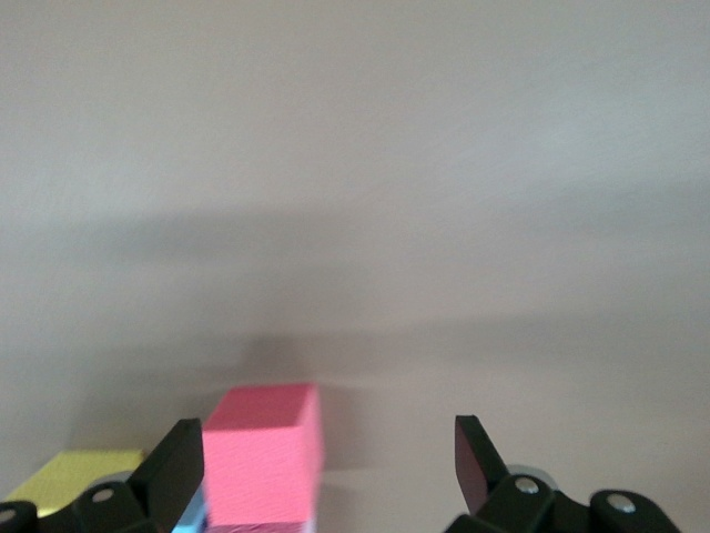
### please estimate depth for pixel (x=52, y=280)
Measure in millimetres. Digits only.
288

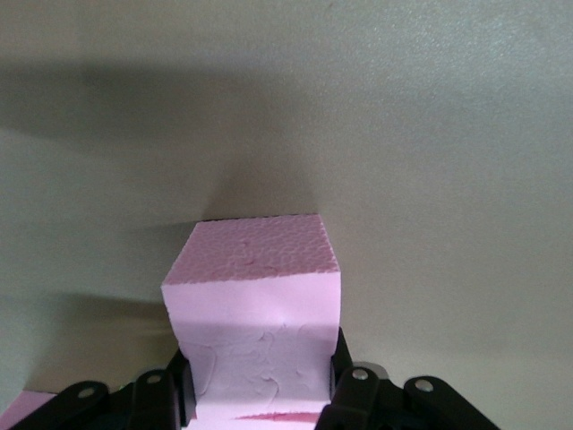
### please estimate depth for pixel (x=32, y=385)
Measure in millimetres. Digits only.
212

